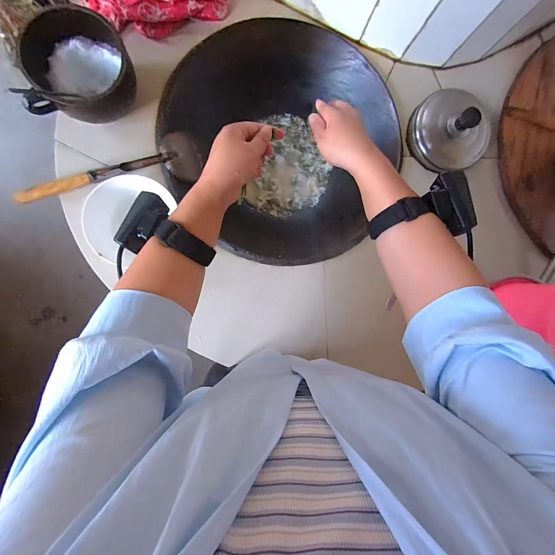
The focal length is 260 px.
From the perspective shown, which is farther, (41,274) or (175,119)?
(41,274)

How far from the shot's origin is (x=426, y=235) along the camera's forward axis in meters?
0.272

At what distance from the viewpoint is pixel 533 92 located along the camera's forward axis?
58.8 cm

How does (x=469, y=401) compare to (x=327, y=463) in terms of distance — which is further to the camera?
(x=469, y=401)

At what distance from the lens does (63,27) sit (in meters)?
0.413

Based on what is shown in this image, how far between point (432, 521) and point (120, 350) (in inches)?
9.22

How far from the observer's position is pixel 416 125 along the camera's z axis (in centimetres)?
55.4

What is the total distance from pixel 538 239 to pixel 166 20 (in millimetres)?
917

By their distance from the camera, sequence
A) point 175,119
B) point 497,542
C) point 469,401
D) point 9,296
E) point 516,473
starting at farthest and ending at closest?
point 9,296, point 175,119, point 469,401, point 516,473, point 497,542

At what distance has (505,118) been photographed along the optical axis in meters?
0.592

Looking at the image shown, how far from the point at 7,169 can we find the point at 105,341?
1.553m

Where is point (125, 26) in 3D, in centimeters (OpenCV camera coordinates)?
(-28.9, -47.6, 48.5)

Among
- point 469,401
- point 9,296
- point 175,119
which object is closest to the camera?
point 469,401

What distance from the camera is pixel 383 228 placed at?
31.0cm

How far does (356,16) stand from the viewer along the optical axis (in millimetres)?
524

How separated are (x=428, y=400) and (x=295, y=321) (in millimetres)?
337

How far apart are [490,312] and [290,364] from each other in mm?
220

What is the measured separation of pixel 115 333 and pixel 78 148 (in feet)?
1.600

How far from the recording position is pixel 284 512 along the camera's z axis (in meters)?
0.154

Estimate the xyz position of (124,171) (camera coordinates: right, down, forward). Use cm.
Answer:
(-28.8, -20.0, 48.0)

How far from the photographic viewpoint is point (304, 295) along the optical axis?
0.554m

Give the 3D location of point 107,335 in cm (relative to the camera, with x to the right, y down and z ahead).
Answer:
(-14.1, 4.8, 21.3)

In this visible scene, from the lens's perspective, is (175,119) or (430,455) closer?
(430,455)
